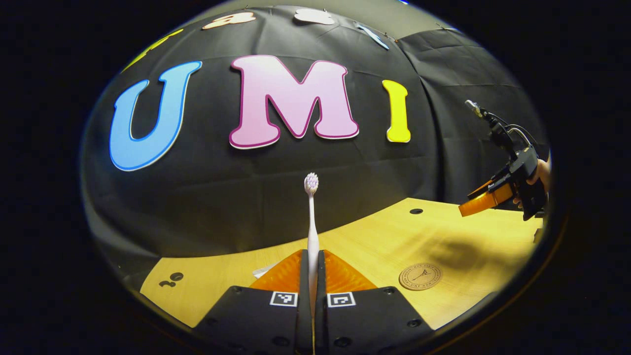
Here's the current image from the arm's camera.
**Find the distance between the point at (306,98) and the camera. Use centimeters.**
35.8 cm

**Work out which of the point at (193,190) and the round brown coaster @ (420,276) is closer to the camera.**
the round brown coaster @ (420,276)

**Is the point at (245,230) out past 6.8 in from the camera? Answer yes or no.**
yes

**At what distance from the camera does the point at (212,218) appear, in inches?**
13.0 in

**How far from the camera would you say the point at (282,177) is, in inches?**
15.1 in

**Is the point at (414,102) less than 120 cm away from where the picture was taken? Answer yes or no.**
yes

